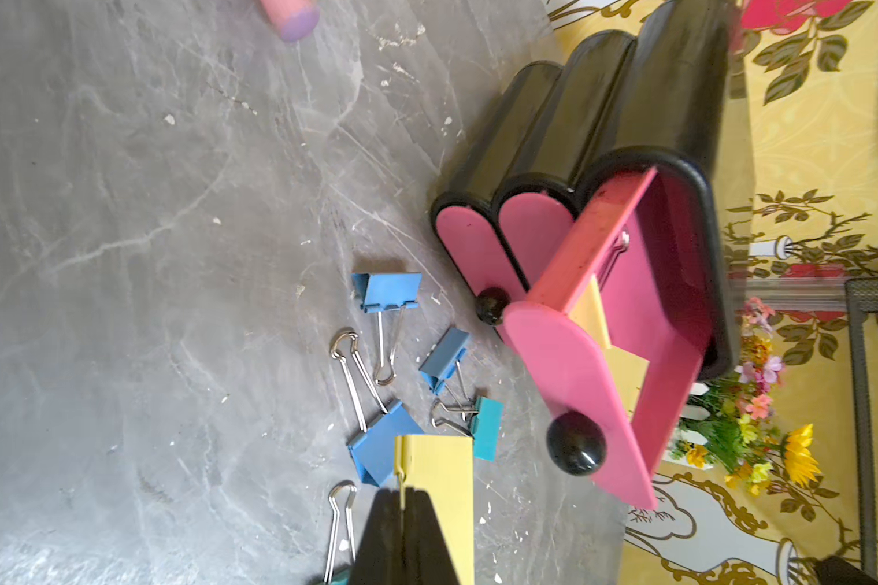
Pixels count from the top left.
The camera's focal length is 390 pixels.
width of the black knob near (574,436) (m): 0.029
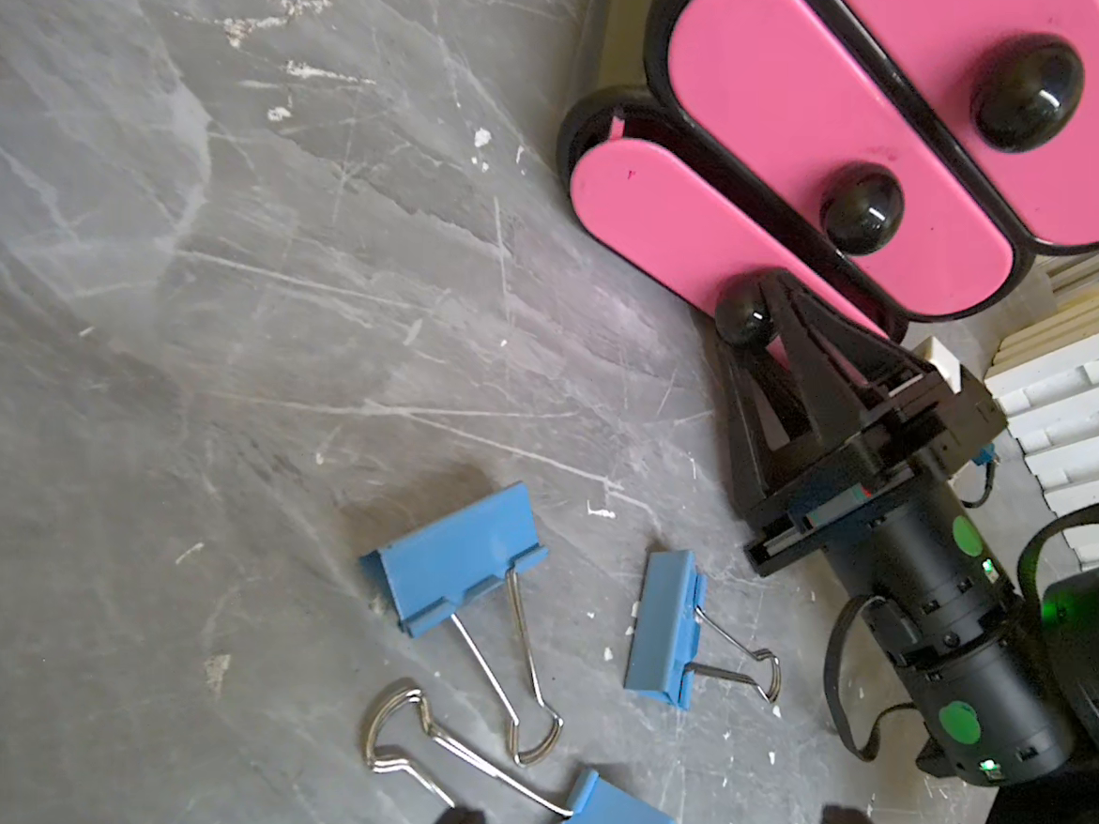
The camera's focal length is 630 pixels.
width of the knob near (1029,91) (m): 0.029
